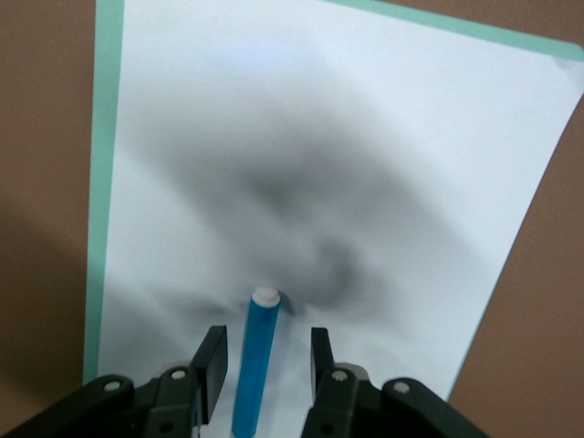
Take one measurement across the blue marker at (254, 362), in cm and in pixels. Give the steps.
Actual size ~ 1.5 cm
Edge pixels: (242, 360), (268, 365)
Size in the image = sqrt((268 - 242)**2 + (365 - 360)**2) = 26 px
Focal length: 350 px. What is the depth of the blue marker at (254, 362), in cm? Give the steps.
Distance from the camera = focal length * actual size / size in the image = 350 * 1.5 / 26 = 20.2 cm
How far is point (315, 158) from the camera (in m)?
0.175
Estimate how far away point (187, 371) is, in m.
0.118
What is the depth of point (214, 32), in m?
0.161
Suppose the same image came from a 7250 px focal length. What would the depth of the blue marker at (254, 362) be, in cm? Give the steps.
Distance from the camera = focal length * actual size / size in the image = 7250 * 1.5 / 26 = 418.3 cm
